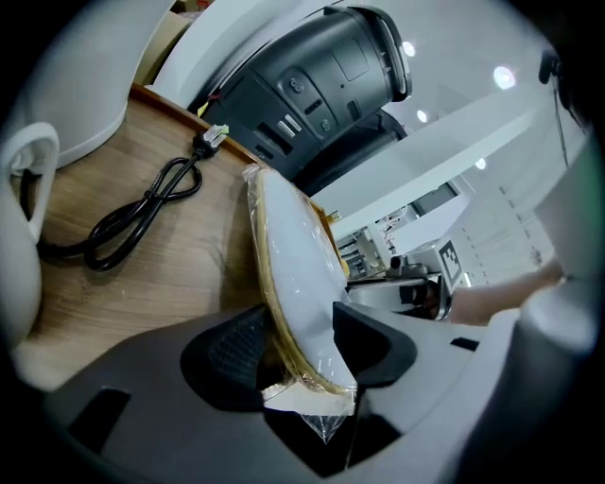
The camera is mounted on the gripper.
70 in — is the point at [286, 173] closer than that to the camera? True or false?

true

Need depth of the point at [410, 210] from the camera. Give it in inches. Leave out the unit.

189.3

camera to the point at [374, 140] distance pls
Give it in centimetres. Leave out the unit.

79.0

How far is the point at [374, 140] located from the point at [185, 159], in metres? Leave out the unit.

1.087

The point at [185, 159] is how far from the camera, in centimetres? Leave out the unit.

10.9

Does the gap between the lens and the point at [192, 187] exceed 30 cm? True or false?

false

